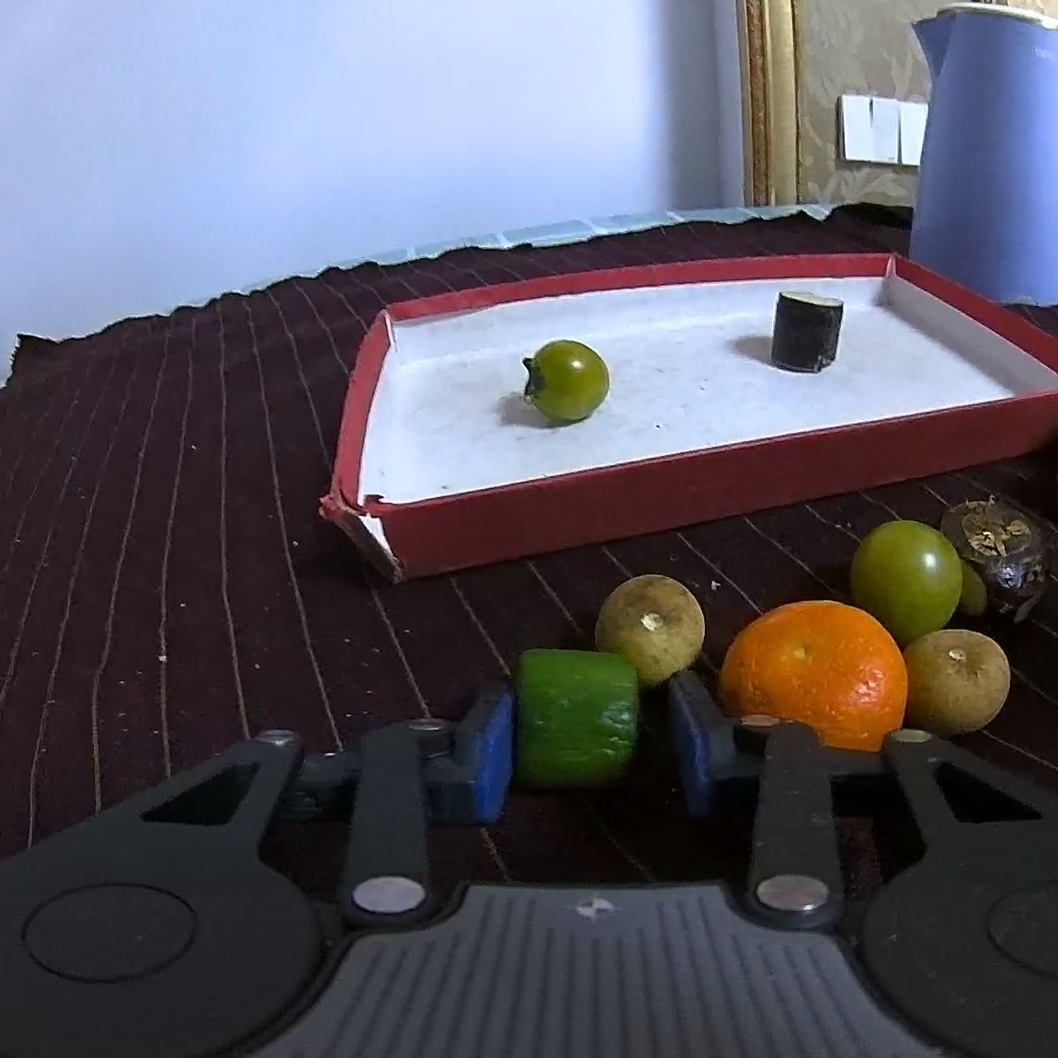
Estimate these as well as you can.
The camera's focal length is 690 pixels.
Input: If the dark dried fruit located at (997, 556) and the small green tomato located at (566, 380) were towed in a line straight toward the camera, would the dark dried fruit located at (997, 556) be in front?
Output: Yes.
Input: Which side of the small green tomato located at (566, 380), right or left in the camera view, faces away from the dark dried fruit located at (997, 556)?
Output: Left.
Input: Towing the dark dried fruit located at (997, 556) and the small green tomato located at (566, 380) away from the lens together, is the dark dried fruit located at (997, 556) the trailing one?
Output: Yes.
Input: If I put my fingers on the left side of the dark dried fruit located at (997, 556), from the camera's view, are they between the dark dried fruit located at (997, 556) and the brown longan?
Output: Yes.
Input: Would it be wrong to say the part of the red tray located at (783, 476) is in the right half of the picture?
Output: No.
